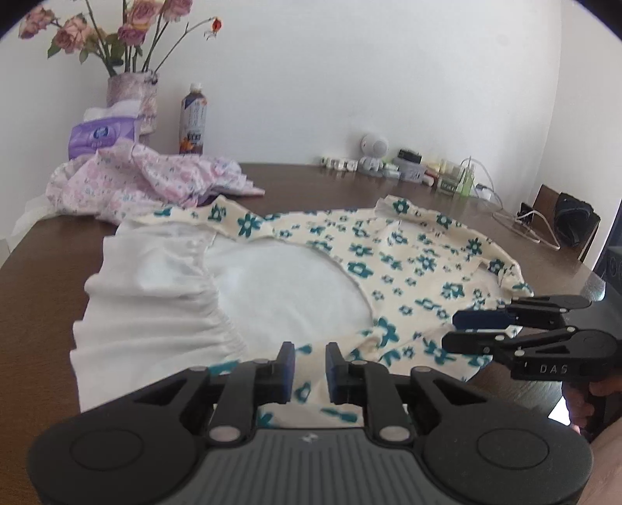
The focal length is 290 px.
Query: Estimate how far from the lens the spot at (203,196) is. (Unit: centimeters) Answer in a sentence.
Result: The distance between the lens and the spot at (203,196) is 43.0 cm.
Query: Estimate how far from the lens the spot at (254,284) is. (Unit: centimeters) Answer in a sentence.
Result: The distance between the lens and the spot at (254,284) is 27.3 cm.
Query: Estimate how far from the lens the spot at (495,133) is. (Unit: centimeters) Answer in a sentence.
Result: The distance between the lens and the spot at (495,133) is 100.8 cm.
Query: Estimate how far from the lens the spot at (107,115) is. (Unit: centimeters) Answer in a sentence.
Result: The distance between the lens and the spot at (107,115) is 38.6 cm.
